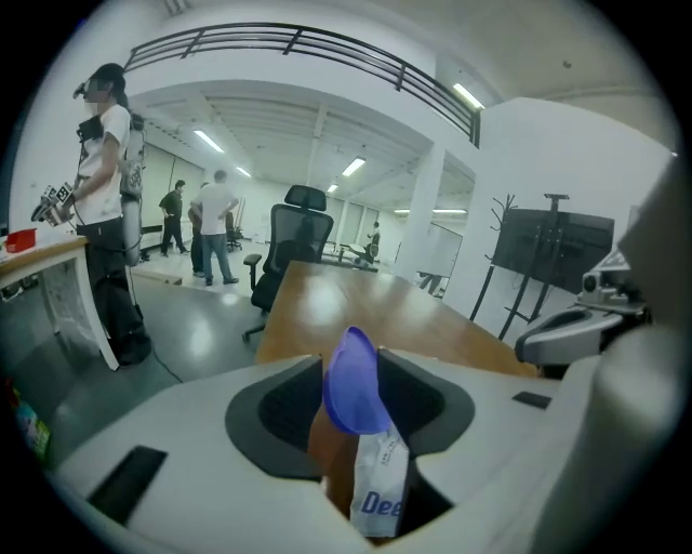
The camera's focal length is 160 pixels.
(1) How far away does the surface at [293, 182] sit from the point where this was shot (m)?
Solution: Depth: 5.30 meters.
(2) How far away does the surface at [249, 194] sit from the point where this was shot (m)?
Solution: Depth: 5.00 meters.
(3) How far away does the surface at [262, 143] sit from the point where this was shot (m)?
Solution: Depth: 2.82 meters.
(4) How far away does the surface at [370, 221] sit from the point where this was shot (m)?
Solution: Depth: 5.31 meters.
